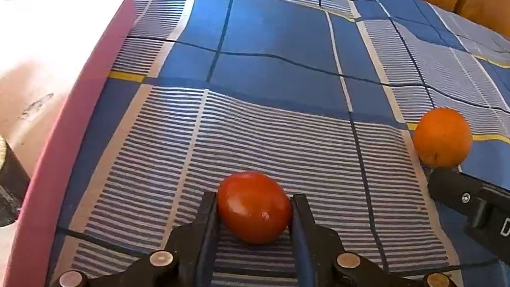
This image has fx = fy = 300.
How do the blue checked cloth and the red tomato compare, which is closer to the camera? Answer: The red tomato
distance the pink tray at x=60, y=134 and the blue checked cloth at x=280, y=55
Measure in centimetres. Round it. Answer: About 17 centimeters
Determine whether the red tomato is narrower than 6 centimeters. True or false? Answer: True
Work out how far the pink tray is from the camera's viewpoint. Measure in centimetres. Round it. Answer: About 11 centimeters
